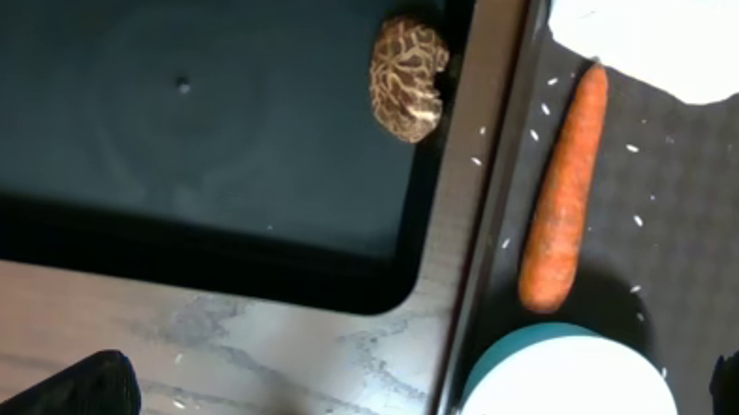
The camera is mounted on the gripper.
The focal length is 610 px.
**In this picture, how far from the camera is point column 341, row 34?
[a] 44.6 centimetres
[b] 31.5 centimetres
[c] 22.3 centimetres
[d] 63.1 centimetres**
b

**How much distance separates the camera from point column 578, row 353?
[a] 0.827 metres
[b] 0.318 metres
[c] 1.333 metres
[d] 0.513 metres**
b

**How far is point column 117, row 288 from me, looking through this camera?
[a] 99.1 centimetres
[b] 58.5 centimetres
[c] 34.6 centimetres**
c

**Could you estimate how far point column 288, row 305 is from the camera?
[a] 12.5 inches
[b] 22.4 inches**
a

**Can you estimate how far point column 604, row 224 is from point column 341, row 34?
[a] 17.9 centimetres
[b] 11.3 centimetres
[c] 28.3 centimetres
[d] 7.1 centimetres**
a

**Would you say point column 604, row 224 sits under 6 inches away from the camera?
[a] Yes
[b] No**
b

